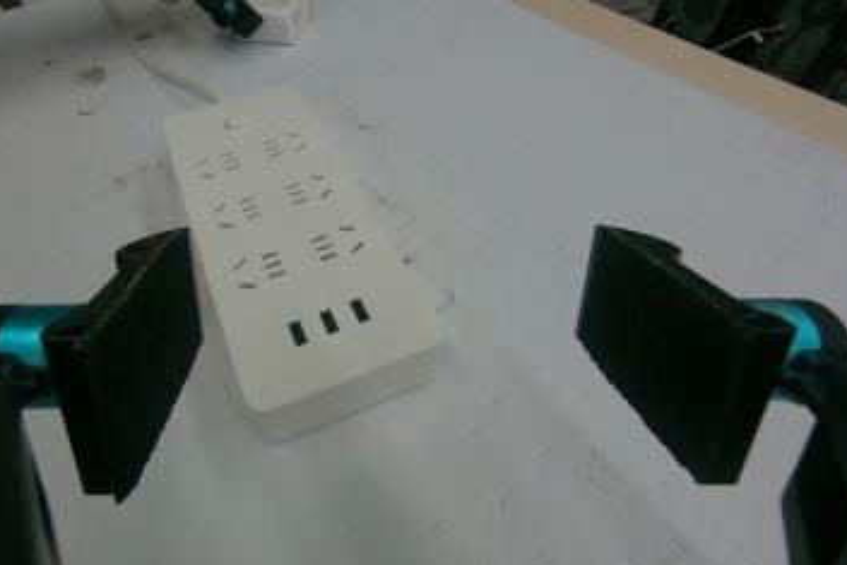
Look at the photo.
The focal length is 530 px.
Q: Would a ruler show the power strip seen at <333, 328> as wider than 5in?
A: no
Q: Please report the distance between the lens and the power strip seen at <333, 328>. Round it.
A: approximately 22cm
